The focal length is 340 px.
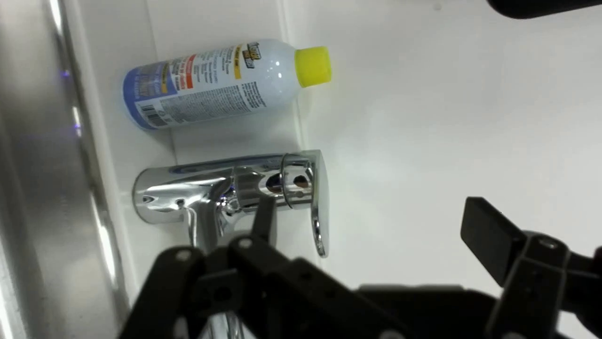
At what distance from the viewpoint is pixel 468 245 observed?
0.510 feet

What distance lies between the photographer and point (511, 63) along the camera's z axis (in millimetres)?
327

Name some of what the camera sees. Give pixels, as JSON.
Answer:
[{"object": "tap handle", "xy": [322, 203]}]

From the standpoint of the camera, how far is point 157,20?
1.299ft

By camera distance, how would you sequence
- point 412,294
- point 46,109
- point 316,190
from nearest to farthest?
point 412,294, point 316,190, point 46,109

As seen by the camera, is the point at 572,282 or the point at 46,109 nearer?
the point at 572,282

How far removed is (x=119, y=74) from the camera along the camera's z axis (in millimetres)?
346

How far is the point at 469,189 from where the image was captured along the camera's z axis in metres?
0.354

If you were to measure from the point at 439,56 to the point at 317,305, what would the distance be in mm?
324

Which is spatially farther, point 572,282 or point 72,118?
point 72,118

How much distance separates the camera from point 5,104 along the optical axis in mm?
316

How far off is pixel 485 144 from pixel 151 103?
329mm

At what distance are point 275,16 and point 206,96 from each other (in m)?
0.122

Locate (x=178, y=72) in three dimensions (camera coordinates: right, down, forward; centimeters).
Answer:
(-11.7, -9.2, 32.2)

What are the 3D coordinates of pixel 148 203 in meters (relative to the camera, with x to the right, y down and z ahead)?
(-0.153, 0.031, 0.340)

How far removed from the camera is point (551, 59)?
0.319 m

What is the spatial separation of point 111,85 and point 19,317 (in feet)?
0.771

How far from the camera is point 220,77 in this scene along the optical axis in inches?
12.20
